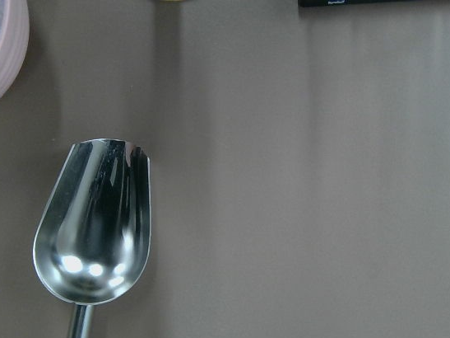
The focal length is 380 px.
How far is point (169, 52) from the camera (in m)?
0.359
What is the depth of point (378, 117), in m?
0.372
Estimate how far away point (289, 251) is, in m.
0.374
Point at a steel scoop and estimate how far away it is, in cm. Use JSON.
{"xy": [99, 223], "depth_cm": 33.5}
